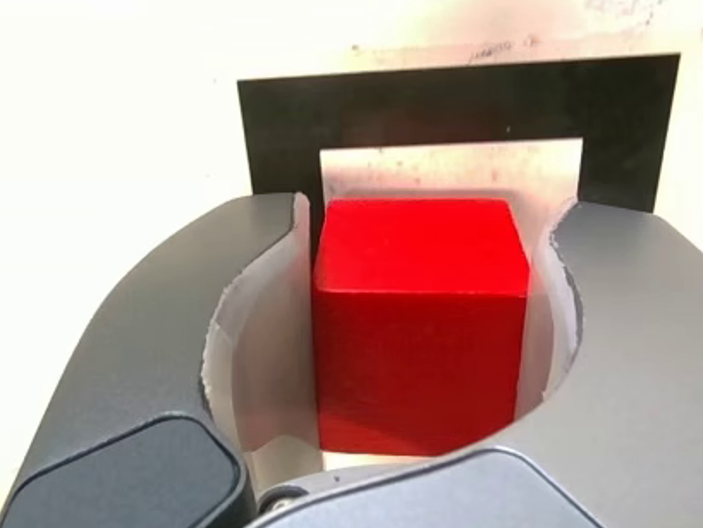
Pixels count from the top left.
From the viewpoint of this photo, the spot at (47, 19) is 0.15 meters away.
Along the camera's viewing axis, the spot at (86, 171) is 0.17 meters out.
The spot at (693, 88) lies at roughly 0.15 meters from the camera.
